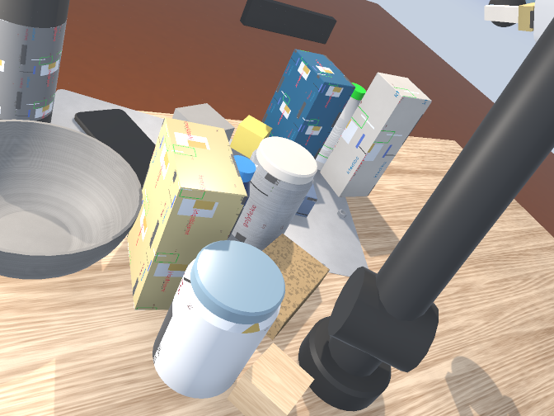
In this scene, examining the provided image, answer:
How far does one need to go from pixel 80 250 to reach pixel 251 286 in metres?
0.146

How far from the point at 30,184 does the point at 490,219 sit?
1.499 feet

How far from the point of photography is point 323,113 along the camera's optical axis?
2.420 ft

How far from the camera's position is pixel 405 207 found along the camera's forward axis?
856 millimetres

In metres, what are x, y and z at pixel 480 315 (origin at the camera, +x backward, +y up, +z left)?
(-0.708, -0.158, -0.299)

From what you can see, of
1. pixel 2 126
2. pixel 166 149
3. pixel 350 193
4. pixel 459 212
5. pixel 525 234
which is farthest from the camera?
pixel 525 234

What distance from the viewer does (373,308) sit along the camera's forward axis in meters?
0.439

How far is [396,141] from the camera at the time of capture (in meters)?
0.752

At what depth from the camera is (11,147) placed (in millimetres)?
509

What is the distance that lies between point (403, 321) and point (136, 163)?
1.280 feet

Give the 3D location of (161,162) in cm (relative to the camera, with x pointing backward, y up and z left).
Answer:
(-44.8, 4.2, 10.4)

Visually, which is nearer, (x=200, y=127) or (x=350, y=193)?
(x=200, y=127)

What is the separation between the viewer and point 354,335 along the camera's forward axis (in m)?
0.444

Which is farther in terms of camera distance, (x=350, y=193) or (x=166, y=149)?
(x=350, y=193)

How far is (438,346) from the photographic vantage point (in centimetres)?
62.3

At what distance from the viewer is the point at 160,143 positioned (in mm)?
460

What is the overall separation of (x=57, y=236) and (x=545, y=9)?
1.750ft

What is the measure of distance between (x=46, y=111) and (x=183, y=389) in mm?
361

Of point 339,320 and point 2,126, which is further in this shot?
point 2,126

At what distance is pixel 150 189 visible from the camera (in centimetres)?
47.6

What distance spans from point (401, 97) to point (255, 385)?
0.443 metres

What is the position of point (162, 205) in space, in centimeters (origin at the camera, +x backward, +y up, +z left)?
(-43.0, 0.2, 9.9)

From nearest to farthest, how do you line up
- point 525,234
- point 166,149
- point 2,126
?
point 166,149
point 2,126
point 525,234
